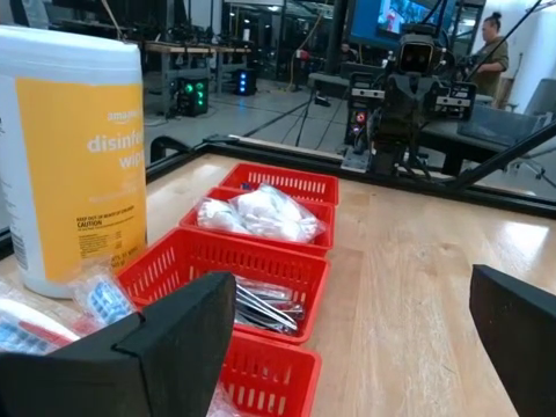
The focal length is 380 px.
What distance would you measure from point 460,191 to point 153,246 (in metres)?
0.58

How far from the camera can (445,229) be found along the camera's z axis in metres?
0.57

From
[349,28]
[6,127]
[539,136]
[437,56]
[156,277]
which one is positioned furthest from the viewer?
[349,28]

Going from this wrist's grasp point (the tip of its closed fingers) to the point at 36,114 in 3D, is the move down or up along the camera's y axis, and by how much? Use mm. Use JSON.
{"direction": "up", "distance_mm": 87}

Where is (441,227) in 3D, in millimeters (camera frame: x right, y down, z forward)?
(259, 30, 569)

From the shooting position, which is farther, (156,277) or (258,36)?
(258,36)

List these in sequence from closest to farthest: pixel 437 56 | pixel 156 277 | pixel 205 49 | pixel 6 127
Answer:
pixel 6 127 → pixel 156 277 → pixel 437 56 → pixel 205 49

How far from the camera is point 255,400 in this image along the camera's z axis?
0.25 m

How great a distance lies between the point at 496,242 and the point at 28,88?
58.4 cm

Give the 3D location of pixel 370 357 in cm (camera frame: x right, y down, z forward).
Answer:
(8.0, 12.9, 31.6)

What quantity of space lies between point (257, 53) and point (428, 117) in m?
4.99

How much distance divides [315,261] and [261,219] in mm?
81

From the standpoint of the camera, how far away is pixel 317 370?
8.87 inches

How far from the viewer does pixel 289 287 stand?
352 millimetres

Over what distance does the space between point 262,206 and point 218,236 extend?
60mm

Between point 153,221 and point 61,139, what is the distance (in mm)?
223

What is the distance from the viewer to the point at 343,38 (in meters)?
1.24

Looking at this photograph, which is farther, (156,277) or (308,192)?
(308,192)

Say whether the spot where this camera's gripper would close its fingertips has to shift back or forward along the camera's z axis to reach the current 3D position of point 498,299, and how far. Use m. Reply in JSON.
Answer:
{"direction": "back", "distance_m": 0.023}

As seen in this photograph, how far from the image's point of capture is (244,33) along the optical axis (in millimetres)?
5046

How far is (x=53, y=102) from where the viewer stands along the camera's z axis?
0.28 metres

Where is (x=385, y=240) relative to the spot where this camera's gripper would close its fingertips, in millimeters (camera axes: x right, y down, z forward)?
(129, 24, 406)

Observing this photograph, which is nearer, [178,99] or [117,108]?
[117,108]

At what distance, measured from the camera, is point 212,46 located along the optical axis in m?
4.90

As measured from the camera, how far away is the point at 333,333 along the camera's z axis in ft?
1.12

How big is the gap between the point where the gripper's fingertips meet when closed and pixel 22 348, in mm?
218

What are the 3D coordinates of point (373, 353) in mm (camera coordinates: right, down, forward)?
(84, 127, 319)
